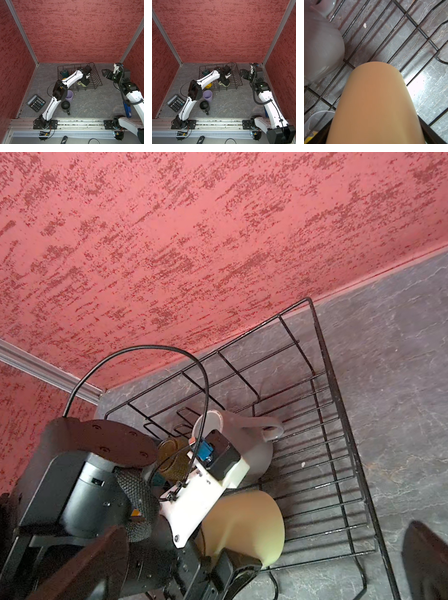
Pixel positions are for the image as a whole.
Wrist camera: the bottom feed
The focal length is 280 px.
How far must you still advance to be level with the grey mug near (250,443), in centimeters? 24.2 centimeters.
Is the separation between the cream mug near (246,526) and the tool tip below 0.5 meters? Yes.
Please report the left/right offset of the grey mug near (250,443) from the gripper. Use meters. 0.016 meters left.
